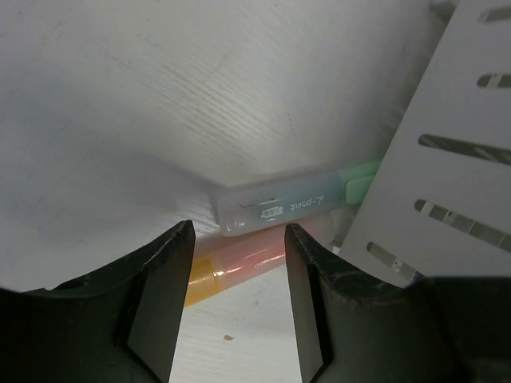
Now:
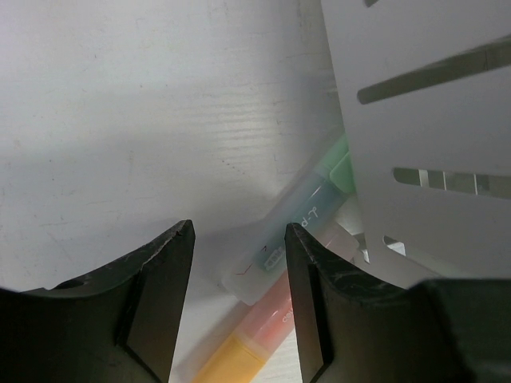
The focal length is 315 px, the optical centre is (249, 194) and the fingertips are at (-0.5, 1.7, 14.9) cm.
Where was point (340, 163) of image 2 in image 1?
[359, 180]
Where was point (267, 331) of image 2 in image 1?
[236, 267]
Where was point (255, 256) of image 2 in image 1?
[260, 201]
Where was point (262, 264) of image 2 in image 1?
[261, 210]
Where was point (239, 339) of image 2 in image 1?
[213, 262]
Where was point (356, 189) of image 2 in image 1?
[361, 204]
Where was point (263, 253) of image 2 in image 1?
[268, 203]
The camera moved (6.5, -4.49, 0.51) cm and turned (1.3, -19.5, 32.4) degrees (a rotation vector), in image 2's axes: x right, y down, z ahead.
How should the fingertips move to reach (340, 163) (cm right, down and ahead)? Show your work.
In image 1: (359, 180)
Lens distortion: small
With the camera's turn undone = (359, 180) rotated by (-1.3, 19.5, -32.4) degrees = (464, 84)
Shift in x = 464 - 340 = 124 px
Pixels from centre = 464 - 249 = 215 px
Depth = (focal length * move right - pixels from centre * move ahead) / shift = (315 * 6.5 - 215 * 0.51) / 124 = (2047.5 - 109.65) / 124 = 1937.85 / 124 = 15.6 cm
Right of the camera = (x - centre x) * depth / focal length = (340 - 249) * 15.6 / 315 = 4.5 cm
Down from the camera = (y - centre y) * depth / focal length = (163 - 194) * 15.6 / 315 = -1.5 cm
Offset = (right, down, depth) - fingertips = (4.5, -1.5, 15.6) - (-0.5, 1.7, 14.9) = (5.0, -3.2, 0.7) cm
Between the fingers? no
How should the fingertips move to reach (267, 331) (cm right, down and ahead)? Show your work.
In image 1: (236, 267)
Lens distortion: small
With the camera's turn undone = (236, 267) rotated by (-1.3, 19.5, -32.4) degrees = (388, 243)
Shift in x = 388 - 267 = 121 px
Pixels from centre = 388 - 249 = 139 px
Depth = (focal length * move right - pixels from centre * move ahead) / shift = (315 * 6.5 - 139 * 0.51) / 121 = (2047.5 - 70.89) / 121 = 1976.61 / 121 = 16.3 cm
Right of the camera = (x - centre x) * depth / focal length = (267 - 249) * 16.3 / 315 = 0.9 cm
Down from the camera = (y - centre y) * depth / focal length = (331 - 194) * 16.3 / 315 = 7.1 cm
Offset = (right, down, depth) - fingertips = (0.9, 7.1, 16.3) - (-0.5, 1.7, 14.9) = (1.4, 5.4, 1.4) cm
Between the fingers? no
